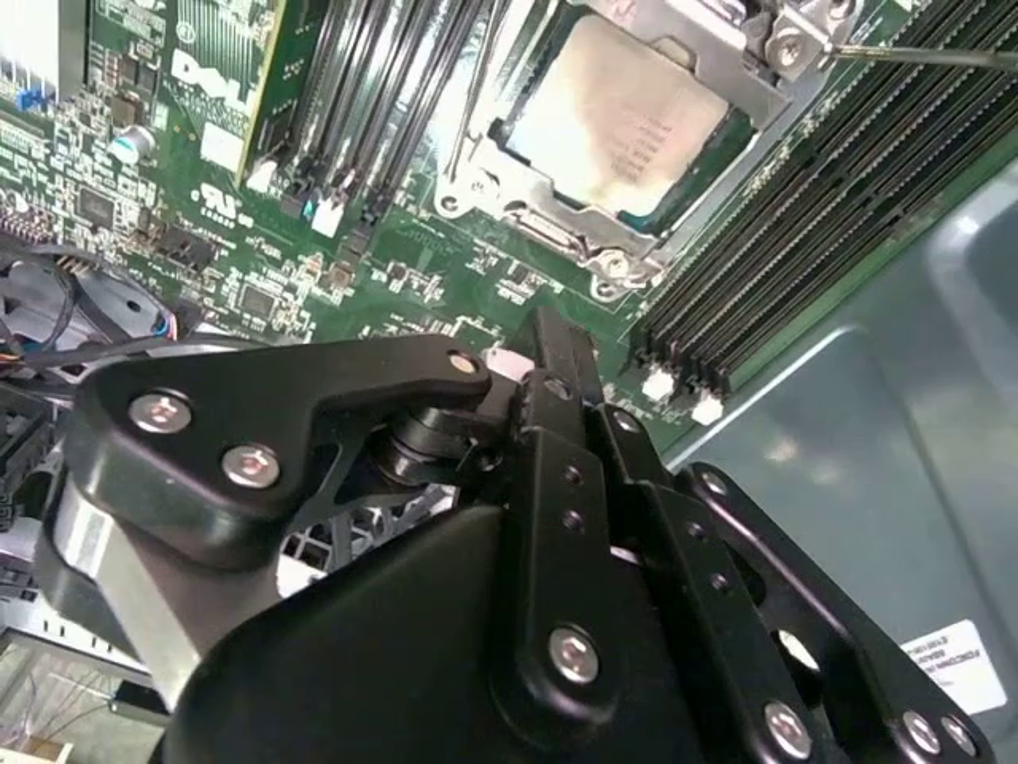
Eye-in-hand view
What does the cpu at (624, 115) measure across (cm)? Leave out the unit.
4.4
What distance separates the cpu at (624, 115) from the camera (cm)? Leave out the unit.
16.1
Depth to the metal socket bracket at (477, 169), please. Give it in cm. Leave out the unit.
17.7
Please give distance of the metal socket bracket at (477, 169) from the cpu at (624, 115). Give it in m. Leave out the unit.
0.043
